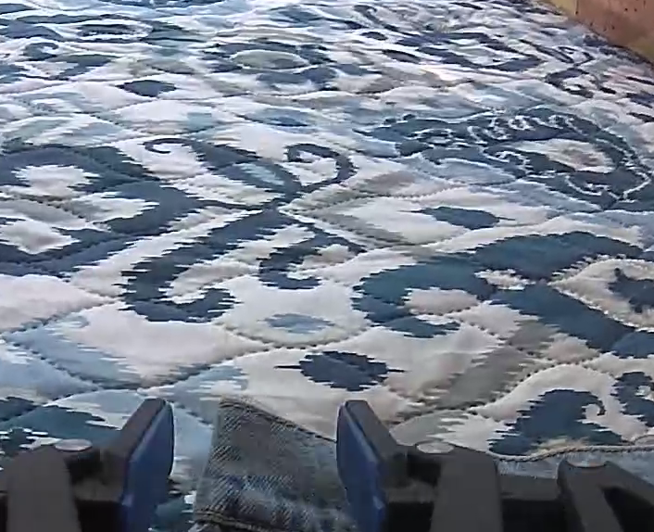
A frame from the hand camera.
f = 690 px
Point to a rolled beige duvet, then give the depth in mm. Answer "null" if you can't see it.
null
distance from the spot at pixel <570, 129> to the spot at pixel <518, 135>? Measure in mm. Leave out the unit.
57
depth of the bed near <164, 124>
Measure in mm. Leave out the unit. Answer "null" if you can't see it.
367
